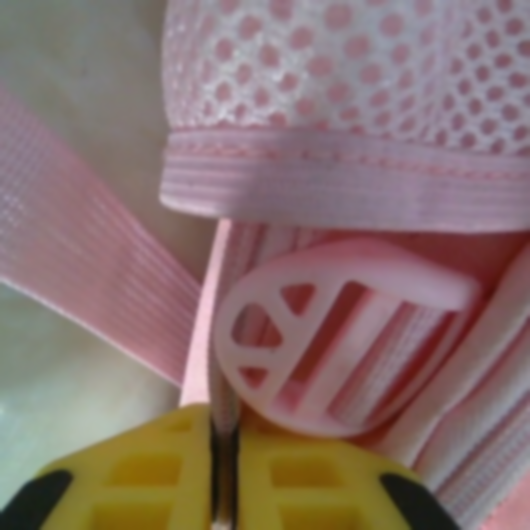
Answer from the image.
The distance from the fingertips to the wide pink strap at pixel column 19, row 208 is 6.1 centimeters.
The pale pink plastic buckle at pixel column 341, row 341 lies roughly 4.1 centimeters from the fingertips.
